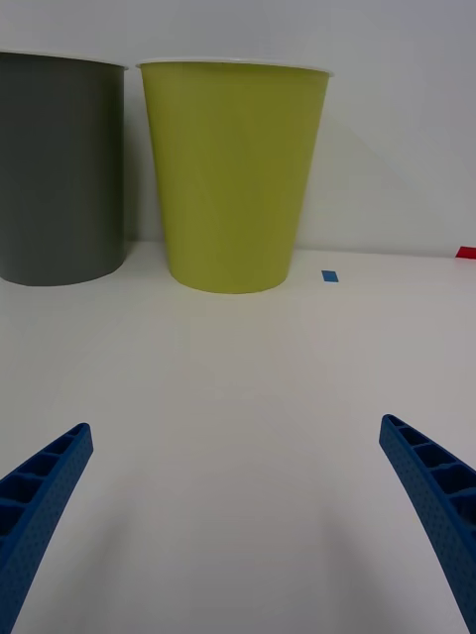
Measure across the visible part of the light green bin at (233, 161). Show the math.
Real size ≈ 22.8 cm
Edges: (234, 60), (234, 292)
Size in pixels = 292 − 60 = 232 px
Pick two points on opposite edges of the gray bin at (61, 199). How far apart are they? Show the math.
Real size ≈ 22.6 cm
Edges: (62, 57), (62, 283)
Size in pixels = 283 − 57 = 226 px
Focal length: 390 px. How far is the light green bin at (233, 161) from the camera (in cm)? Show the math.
Depth = focal length × real size ÷ size in pixels = 390 × 22.8 ÷ 232 = 38.3 cm
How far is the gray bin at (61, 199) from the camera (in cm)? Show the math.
Depth = focal length × real size ÷ size in pixels = 390 × 22.6 ÷ 226 = 39.0 cm
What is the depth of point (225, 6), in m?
0.45
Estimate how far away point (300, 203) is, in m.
0.45
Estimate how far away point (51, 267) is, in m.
0.44
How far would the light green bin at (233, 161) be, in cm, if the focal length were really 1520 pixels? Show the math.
Depth = focal length × real size ÷ size in pixels = 1520 × 22.8 ÷ 232 = 149.4 cm
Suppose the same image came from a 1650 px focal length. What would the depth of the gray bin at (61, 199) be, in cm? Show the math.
Depth = focal length × real size ÷ size in pixels = 1650 × 22.6 ÷ 226 = 165.0 cm
